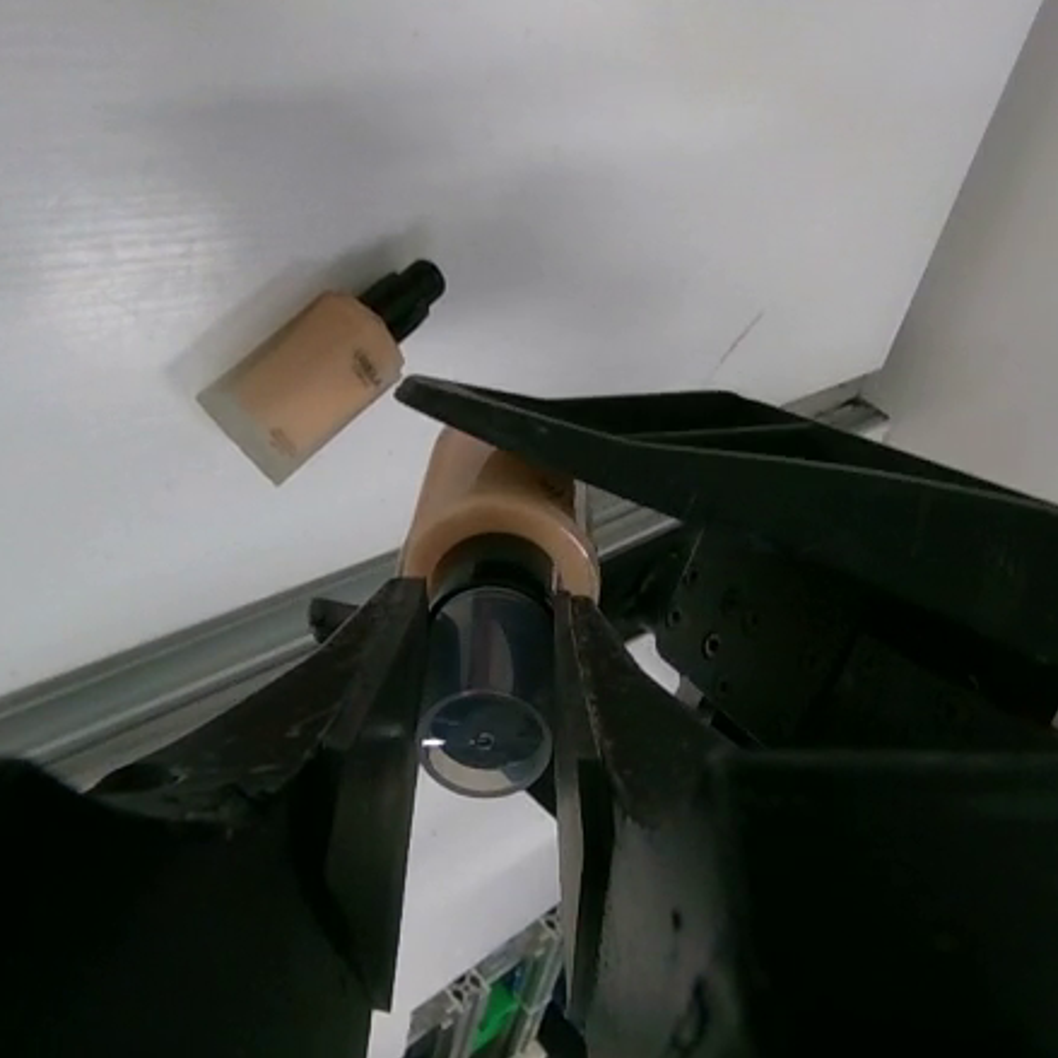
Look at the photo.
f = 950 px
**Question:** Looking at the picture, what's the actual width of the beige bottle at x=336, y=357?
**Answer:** 4.1 cm wide.

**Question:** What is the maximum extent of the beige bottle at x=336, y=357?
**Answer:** Somewhere around 9.9 cm.

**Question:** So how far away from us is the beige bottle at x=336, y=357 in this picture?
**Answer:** It's 34.3 cm away.

